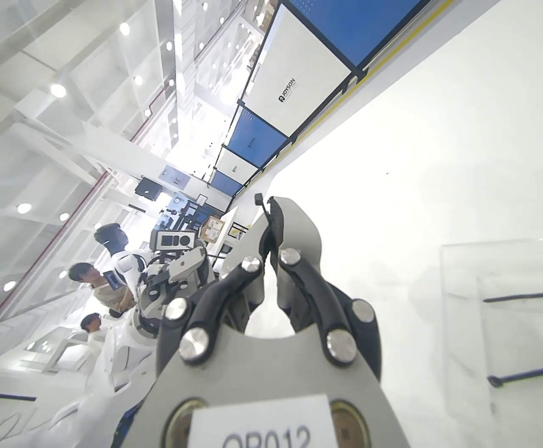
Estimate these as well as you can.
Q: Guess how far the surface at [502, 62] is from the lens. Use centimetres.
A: About 19.4 cm from the camera.
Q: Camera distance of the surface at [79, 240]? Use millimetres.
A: About 4199 mm.
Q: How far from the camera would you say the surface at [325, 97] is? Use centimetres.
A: 218.0 cm from the camera.
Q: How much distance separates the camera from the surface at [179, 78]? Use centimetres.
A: Approximately 448.7 cm.
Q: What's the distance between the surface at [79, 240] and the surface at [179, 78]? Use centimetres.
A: approx 433.3 cm
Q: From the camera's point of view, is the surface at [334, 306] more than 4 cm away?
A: yes
